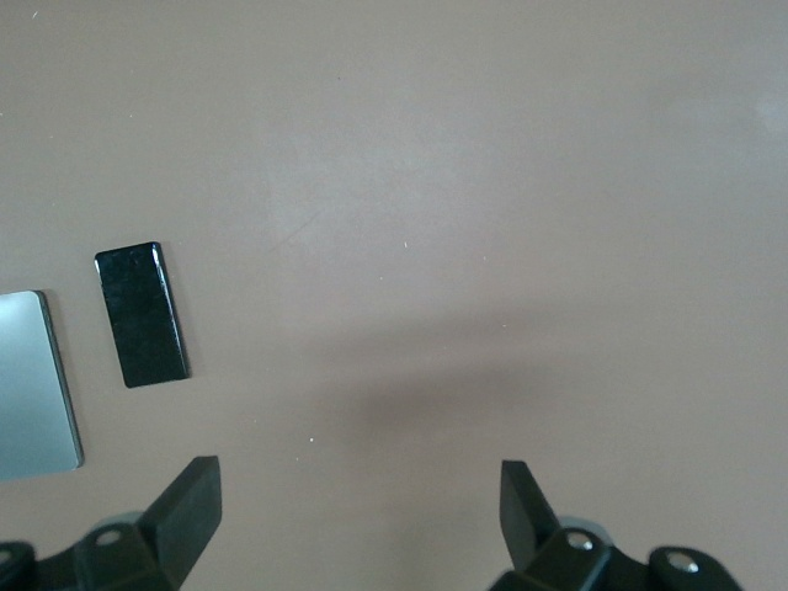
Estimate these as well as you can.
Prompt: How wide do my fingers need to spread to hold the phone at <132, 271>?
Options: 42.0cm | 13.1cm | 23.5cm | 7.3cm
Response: 7.3cm

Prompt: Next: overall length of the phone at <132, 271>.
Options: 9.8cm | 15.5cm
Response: 15.5cm

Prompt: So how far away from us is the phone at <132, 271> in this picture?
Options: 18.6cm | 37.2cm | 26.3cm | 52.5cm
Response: 52.5cm

